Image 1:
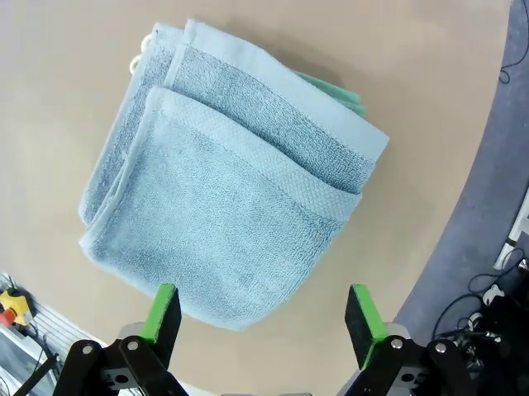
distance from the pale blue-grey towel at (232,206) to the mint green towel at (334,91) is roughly 10.5 cm
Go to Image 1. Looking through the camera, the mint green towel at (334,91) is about 18.7 cm away.
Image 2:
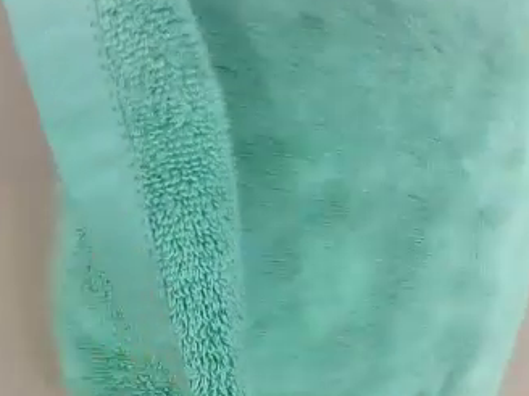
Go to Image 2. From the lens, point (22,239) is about 20.7 cm away.
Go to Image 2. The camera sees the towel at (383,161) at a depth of 22.9 cm.
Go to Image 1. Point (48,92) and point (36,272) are 25.5 cm apart.
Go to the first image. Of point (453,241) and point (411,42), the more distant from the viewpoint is point (453,241).
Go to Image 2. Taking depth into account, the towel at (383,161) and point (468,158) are 4.0 cm apart.
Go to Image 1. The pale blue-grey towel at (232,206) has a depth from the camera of 20.3 cm.
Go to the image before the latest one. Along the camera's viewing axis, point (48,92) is 24.6 cm out.
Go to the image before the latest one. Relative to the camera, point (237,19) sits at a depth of 20.1 cm.
